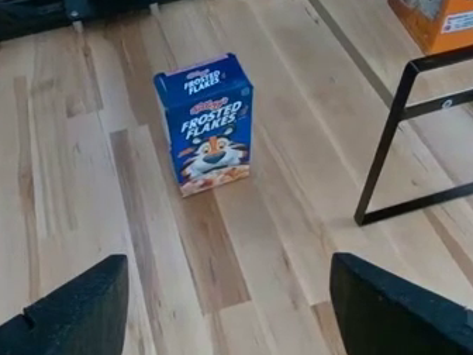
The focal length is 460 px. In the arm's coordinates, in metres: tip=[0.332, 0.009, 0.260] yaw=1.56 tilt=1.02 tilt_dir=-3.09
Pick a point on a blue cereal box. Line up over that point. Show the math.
Blue cereal box: at (206, 89)
Where the gripper would land: below the picture
Gap right in the picture ~ -0.014 m
Gap up in the picture ~ 0.233 m
Picture right, in the arm's axes = (cos(yaw), sin(yaw)) = (cos(1.56), sin(1.56)) = (0.011, 1.000)
Picture up, in the arm's axes = (-sin(yaw), cos(yaw)) = (-1.000, 0.011)
Move = gap right * picture right + gap up * picture up = -0.014 * (0.011, 1.000) + 0.233 * (-1.000, 0.011) = (-0.233, -0.011) m
Goal = tip + move = (0.332, 0.009) + (-0.233, -0.011) = (0.099, -0.002) m
Length of the move = sqrt((-0.233)**2 + (-0.011)**2) = 0.233 m
Lined up before moving (within 0.02 m)? 0.233 >= 0.02, so no
